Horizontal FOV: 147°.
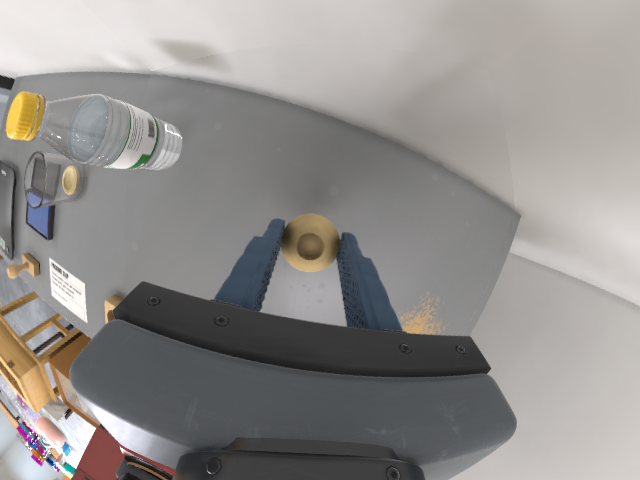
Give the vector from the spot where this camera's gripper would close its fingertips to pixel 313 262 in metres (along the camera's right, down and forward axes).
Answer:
(0.002, 0.019, -0.011)

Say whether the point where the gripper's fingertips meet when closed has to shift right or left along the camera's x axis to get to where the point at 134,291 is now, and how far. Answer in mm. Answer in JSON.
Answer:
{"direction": "left", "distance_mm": 55}

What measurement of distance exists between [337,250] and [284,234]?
45 mm

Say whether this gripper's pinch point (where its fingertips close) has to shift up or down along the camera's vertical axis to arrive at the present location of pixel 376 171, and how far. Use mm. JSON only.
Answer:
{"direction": "up", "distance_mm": 81}

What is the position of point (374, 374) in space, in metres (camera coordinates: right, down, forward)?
(0.015, 0.038, 0.062)

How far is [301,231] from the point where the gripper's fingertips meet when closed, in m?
0.02

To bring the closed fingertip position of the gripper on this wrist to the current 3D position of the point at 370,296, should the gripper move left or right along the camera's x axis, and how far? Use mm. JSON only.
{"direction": "right", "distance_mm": 32}

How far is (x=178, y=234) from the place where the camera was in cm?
28.6

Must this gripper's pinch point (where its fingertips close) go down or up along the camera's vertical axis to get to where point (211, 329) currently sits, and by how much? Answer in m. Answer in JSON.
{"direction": "down", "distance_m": 0.026}

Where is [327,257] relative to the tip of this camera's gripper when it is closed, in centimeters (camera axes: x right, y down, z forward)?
(1.3, 1.5, -0.9)

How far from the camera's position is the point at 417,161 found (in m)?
0.28

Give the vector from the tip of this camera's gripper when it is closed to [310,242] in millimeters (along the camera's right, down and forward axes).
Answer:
(0, 3, -7)

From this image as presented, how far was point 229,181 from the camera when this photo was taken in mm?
278

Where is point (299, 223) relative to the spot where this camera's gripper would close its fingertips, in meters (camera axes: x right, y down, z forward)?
(-0.009, -0.012, -0.013)

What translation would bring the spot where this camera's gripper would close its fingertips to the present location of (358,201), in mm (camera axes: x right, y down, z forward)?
(53, -45, 82)

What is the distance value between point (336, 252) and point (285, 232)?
0.04 m

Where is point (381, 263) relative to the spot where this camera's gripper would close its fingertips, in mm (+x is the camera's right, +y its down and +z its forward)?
(84, 30, 98)

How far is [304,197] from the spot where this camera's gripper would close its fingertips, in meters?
0.09

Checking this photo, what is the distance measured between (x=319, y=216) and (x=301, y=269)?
0.05m

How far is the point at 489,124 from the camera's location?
0.14 m
